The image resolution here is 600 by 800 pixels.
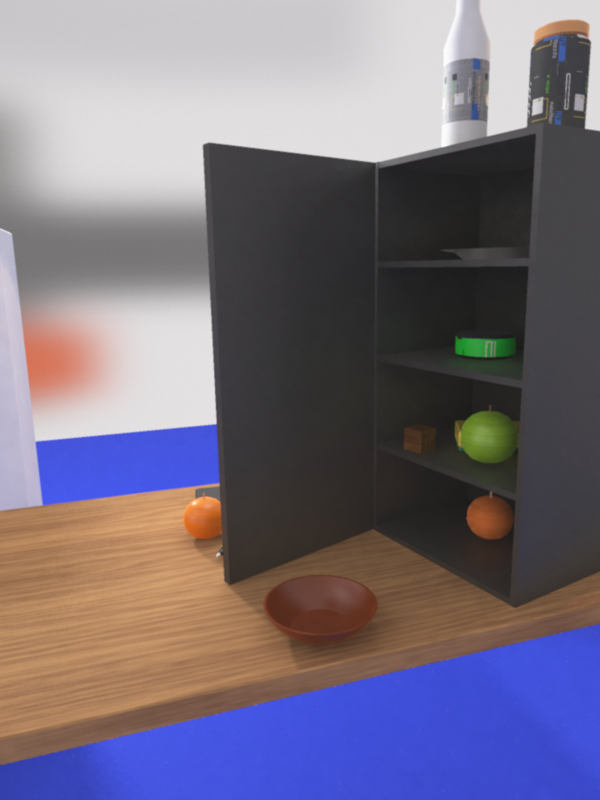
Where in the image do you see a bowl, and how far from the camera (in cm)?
(320, 608), 78.9 cm

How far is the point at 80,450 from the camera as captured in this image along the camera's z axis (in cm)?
480.9

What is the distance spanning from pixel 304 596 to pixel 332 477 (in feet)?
0.675

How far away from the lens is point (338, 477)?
957mm

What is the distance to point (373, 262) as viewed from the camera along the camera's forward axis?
0.934 m

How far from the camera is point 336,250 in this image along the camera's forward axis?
2.904 feet

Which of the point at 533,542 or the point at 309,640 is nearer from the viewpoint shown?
the point at 309,640

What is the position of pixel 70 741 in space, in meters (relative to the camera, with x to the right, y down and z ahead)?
(-0.223, 0.332, 0.609)

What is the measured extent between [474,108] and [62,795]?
1864mm

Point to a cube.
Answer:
(419,438)

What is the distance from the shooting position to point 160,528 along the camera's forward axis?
1.053 meters

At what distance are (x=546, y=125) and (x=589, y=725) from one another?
1.841 meters

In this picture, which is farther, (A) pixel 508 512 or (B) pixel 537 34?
(A) pixel 508 512

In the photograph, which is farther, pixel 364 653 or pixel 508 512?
pixel 508 512

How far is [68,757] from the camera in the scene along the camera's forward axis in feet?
5.859

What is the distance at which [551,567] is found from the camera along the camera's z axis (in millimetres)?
815

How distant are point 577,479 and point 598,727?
1.457 m

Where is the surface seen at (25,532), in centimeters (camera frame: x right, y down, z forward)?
(-46.0, 22.2, 104.8)

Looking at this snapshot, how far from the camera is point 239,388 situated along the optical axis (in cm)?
81.6
